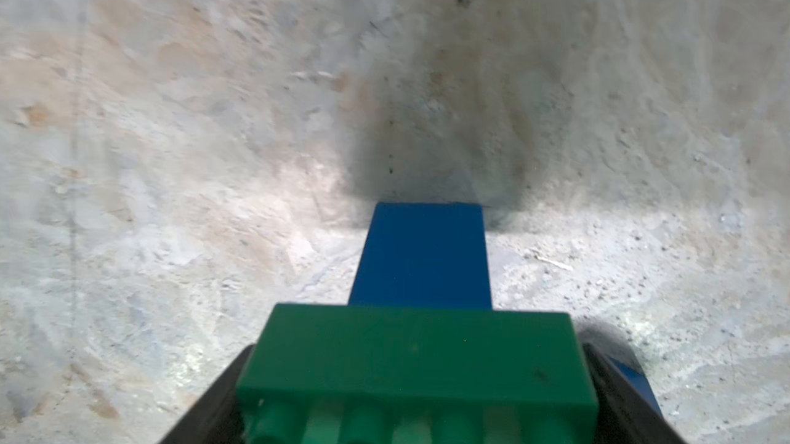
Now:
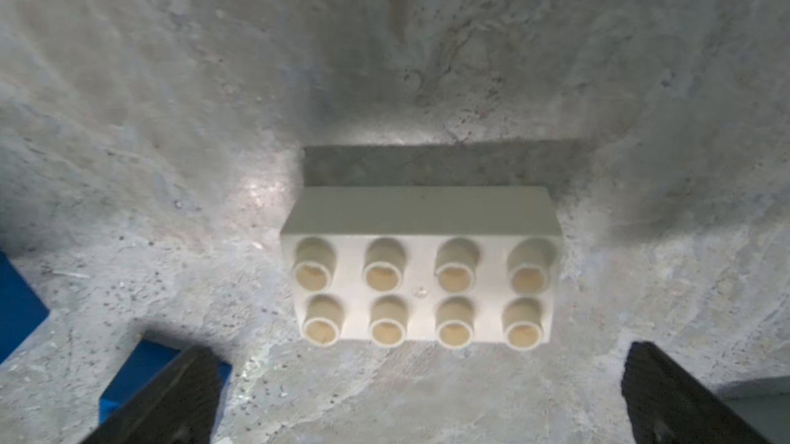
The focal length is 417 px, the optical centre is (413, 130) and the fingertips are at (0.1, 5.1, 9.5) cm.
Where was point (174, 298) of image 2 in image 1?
[642, 304]
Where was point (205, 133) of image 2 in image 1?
out of view
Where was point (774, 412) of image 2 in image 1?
out of view
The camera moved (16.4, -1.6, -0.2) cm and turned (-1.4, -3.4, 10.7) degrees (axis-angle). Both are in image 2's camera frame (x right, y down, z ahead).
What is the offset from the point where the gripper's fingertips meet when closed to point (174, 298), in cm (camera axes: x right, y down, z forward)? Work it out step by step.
Match in image 1: (642, 304)
Lens distortion: small
With the camera's turn undone = (642, 304) rotated by (1.4, 3.4, -10.7) degrees = (702, 250)
Parallax in x = 702 - 174 = 528 px
Pixels from centre = 702 - 413 = 289 px
Depth = (focal length · move right - pixels from centre · move ahead) / parallax = (417 · 16.4 - 289 · (-0.2)) / 528 = (6838.8 - (-57.8)) / 528 = 6896.6 / 528 = 13.1 cm
Right of the camera ≈ -7.6 cm
Down from the camera ≈ 4.9 cm
Offset = (right, down, depth) - fingertips = (-7.6, 4.9, 13.1) - (0.1, 5.1, 9.5) = (-7.7, -0.2, 3.6) cm
Between the fingers? no
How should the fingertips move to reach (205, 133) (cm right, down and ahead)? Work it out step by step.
Match in image 1: out of view, so can't triangulate
Depth ≈ 10.7 cm
Right of the camera = (x - centre x) · depth / focal length = (205 - 413) · 10.7 / 417 = -5.3 cm
Down from the camera = (y - centre y) · depth / focal length = (133 - 130) · 10.7 / 417 = 0.1 cm
Offset = (right, down, depth) - fingertips = (-5.3, 0.1, 10.7) - (0.1, 5.1, 9.5) = (-5.4, -5.0, 1.2) cm
Between the fingers? no
